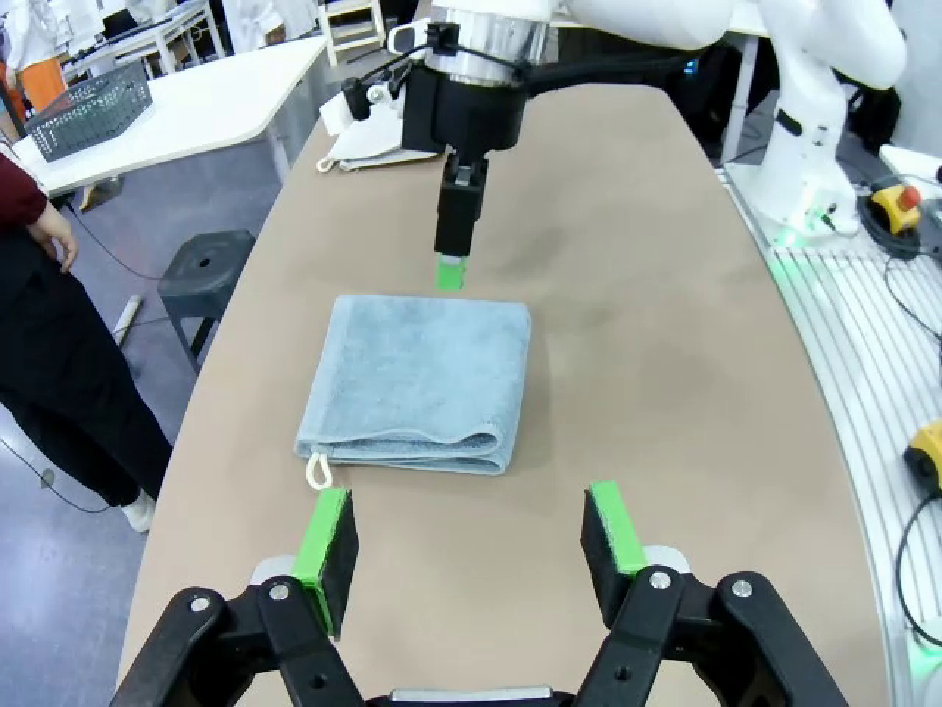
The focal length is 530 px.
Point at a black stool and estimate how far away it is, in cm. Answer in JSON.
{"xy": [208, 271], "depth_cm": 133.8}
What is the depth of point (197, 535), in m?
0.385
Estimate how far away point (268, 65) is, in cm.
110.4
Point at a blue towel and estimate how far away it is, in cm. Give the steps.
Pixel: (420, 383)
Edge pixels: (315, 373), (523, 391)
Apparent size = sqrt((523 - 315)^2 + (391 - 373)^2) = 209 px
Actual size: about 17.9 cm
Distance = focal length * actual size / apparent size = 530 * 17.9 / 209 = 45.4 cm
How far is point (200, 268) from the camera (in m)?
1.354
